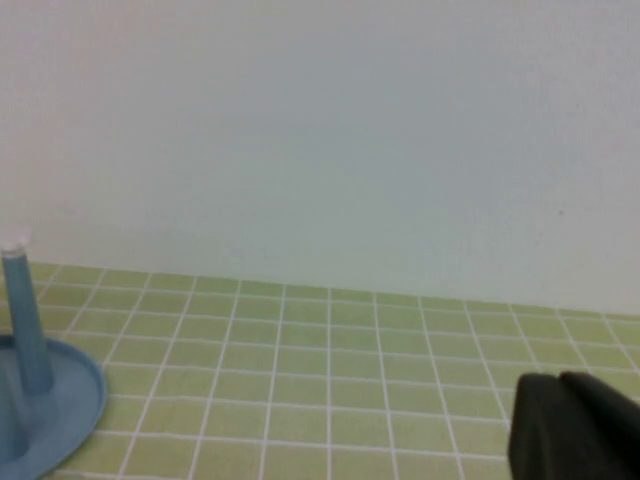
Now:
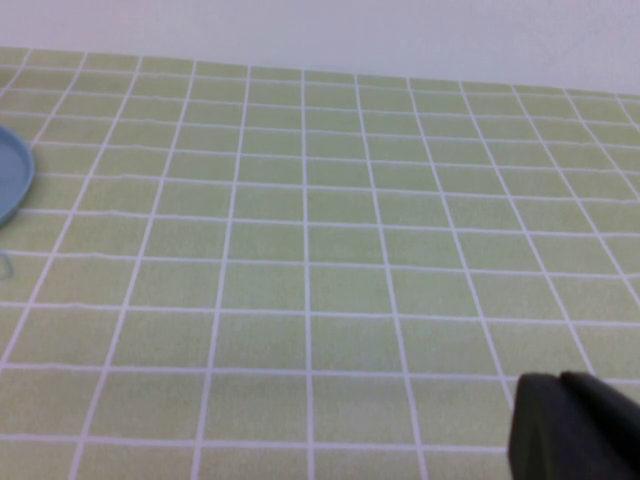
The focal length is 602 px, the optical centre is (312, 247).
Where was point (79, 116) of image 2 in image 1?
[143, 336]
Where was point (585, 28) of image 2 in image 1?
[570, 261]
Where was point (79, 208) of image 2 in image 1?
[141, 430]
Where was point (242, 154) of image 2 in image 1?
[277, 374]
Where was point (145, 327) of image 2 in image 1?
out of view
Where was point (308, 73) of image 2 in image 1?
[334, 291]
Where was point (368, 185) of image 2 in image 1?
[383, 407]
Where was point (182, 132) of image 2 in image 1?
[227, 351]
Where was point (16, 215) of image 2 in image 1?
[91, 437]
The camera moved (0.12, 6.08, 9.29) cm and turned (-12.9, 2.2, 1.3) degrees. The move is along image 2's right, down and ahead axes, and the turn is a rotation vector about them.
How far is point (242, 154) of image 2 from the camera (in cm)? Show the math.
In image 1: (277, 374)
Lens distortion: small
Corrected for the turn = (277, 374) rotated by (12.9, -2.2, -1.3) degrees = (256, 238)
Disparity in y = 238 - 154 = 84 px
Pixels from centre = 238 - 247 = -9 px
Depth = (focal length × move down - pixels from centre × move ahead) / disparity = (602 × 6.08 - (-9) × 9.29) / 84 = (3660.16 - (-83.61)) / 84 = 3743.77 / 84 = 44.6 cm
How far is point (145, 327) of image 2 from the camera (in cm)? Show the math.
In image 1: out of view, so can't triangulate
Depth by eye ≈ 31.7 cm
